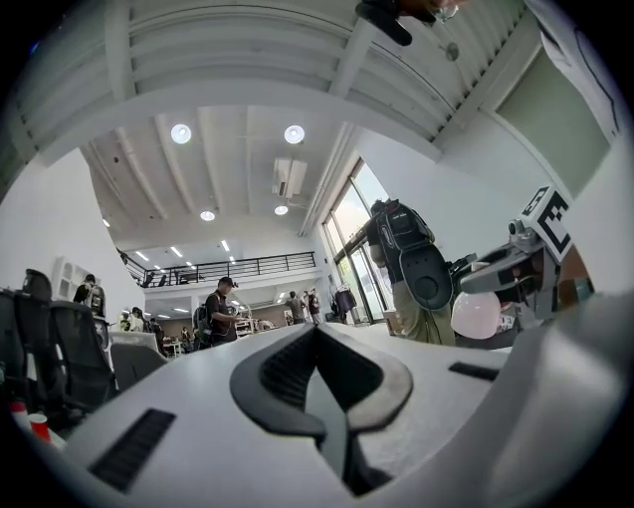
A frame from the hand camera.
how far away is the surface at (x=355, y=140) from the camera in this shot
Use a full sentence.
=> The range from the camera to the surface at (x=355, y=140) is 369 cm.
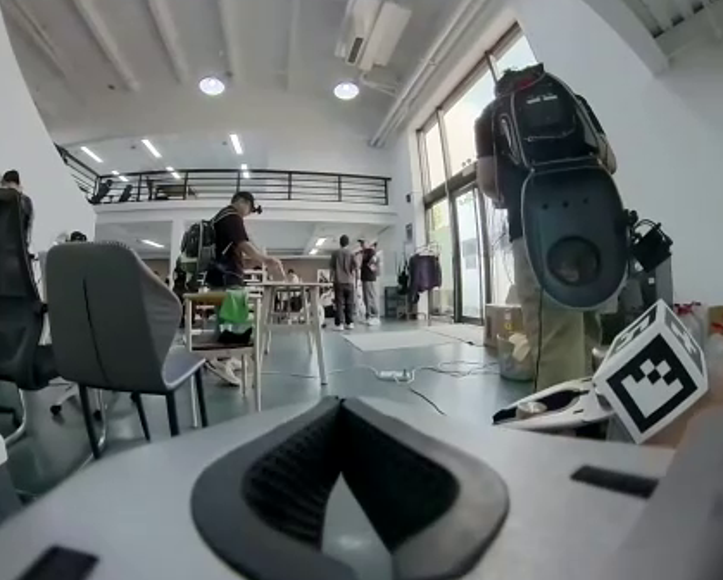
how far away is the surface at (x=506, y=413) from the camera in this shot
Use a full sentence.
=> The range from the camera to the surface at (x=506, y=413) is 25 cm.
